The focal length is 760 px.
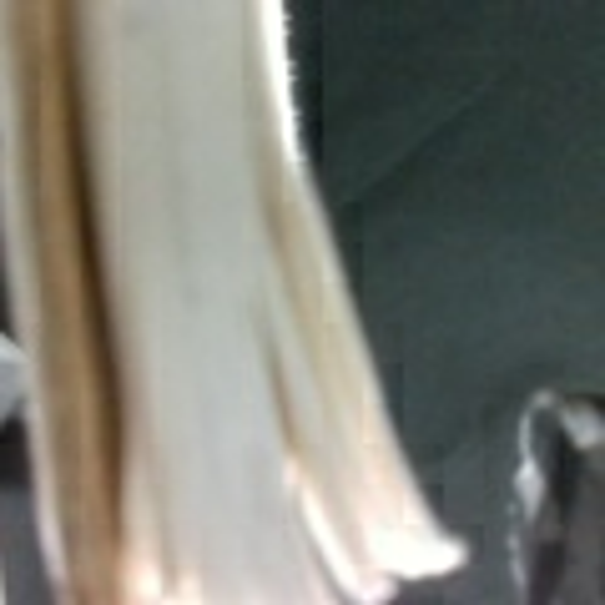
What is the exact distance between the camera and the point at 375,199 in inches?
19.27

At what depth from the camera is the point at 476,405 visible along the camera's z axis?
1.858ft

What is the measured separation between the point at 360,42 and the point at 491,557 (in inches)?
17.04

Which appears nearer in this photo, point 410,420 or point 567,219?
point 567,219

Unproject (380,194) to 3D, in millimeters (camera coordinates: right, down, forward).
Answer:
(34, -85, 487)

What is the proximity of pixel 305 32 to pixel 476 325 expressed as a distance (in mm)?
220

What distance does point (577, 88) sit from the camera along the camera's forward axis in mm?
430

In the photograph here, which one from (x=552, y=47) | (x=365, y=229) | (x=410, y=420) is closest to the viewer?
(x=552, y=47)

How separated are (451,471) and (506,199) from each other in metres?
0.238

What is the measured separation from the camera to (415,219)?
0.491 metres

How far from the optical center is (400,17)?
42.9 cm

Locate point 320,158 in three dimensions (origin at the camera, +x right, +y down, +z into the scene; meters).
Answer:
(-0.004, -0.106, 0.483)

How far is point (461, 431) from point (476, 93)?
0.845 ft

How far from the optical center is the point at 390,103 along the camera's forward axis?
454 millimetres

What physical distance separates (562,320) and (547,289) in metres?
0.026

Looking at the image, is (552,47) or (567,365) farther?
(567,365)

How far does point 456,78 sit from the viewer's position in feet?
1.438

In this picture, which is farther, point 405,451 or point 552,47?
point 405,451

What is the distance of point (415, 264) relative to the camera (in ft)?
1.672

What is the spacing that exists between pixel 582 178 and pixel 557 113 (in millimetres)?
44

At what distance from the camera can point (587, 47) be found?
16.49 inches

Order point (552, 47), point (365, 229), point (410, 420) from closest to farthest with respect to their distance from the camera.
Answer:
point (552, 47), point (365, 229), point (410, 420)

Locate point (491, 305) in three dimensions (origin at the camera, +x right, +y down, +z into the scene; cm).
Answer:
(11.1, -1.4, 51.5)
